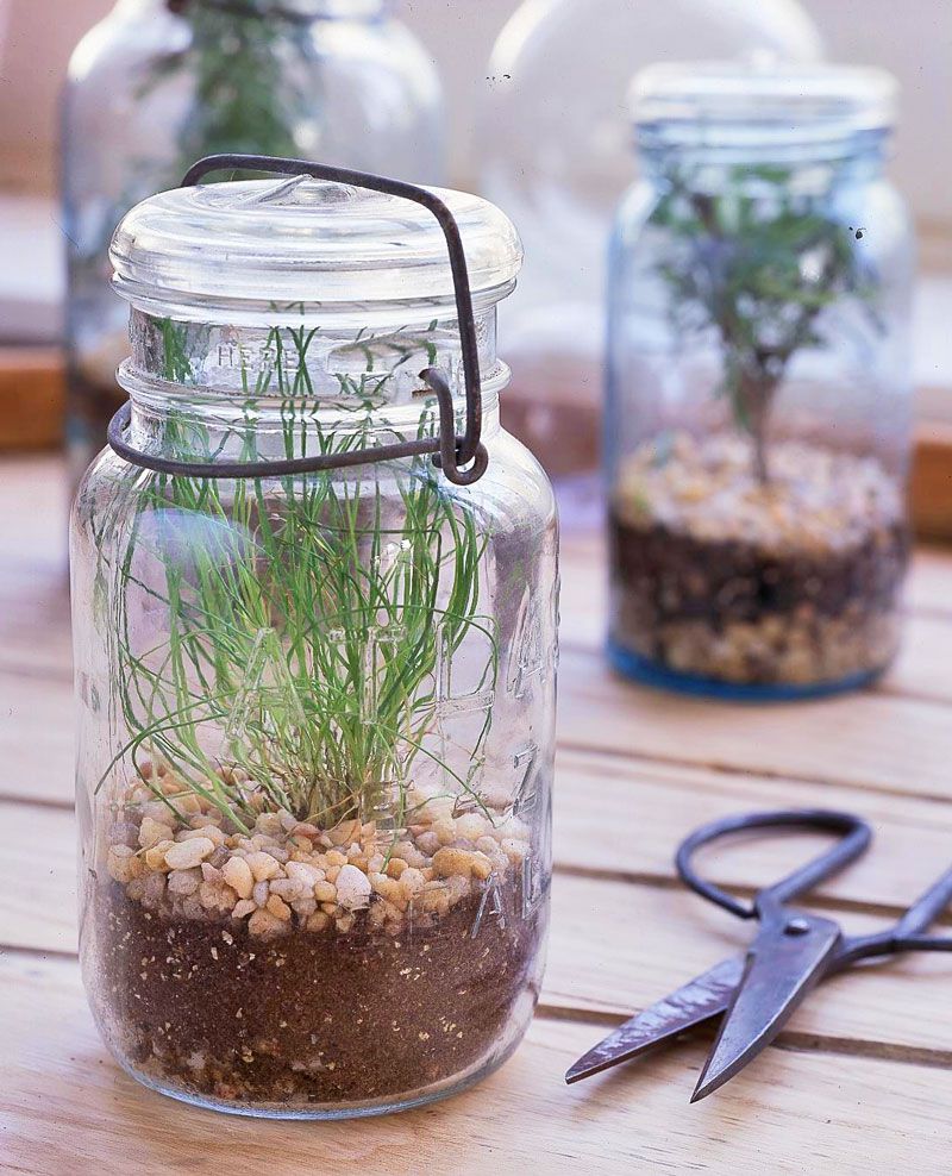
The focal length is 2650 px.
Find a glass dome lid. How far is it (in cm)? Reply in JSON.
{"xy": [306, 244], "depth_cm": 51.7}
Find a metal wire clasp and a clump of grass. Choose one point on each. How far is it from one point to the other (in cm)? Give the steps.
Metal wire clasp: pixel (443, 448), depth ≈ 52.2 cm
Clump of grass: pixel (296, 615), depth ≈ 54.0 cm
Gap in the image plane ≈ 4.5 cm
Depth gap = 54.0 − 52.2 = 1.8 cm
Total distance = √(gap in the image plane² + depth gap²) = √(4.5² + 1.8²) = 4.8 cm
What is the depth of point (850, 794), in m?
0.727
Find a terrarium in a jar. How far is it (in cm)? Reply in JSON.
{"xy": [314, 654], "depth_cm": 53.9}
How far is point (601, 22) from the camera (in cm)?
98.0
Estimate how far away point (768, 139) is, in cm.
80.0
